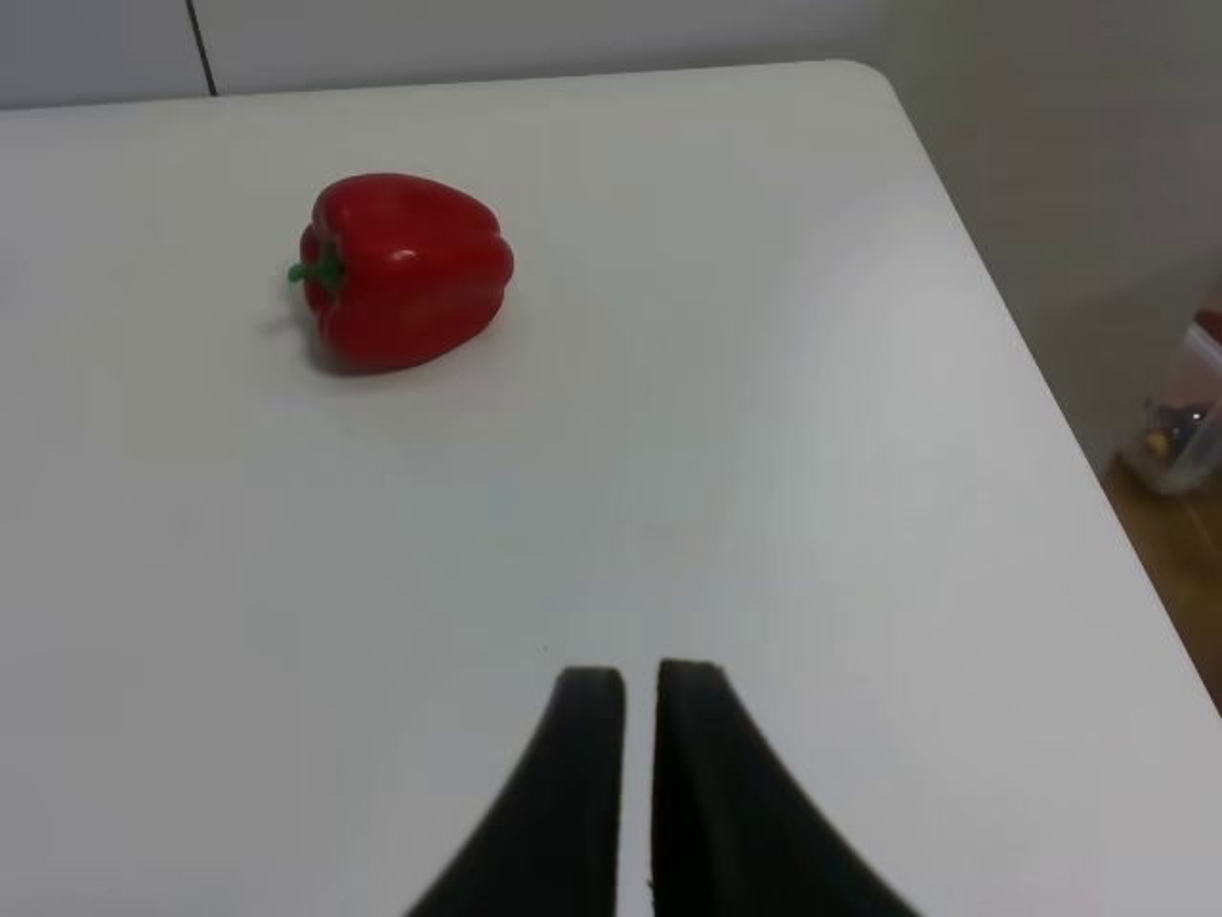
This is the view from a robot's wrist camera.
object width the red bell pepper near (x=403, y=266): 0.090 metres
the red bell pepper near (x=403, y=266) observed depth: 0.483 metres
